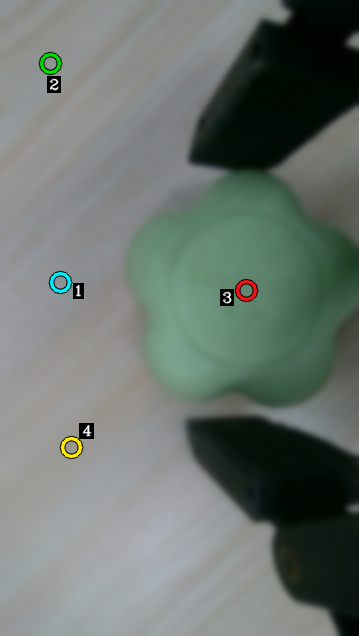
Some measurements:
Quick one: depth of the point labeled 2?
0.130 metres
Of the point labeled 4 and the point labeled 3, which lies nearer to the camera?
the point labeled 3
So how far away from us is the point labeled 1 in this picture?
0.125 metres
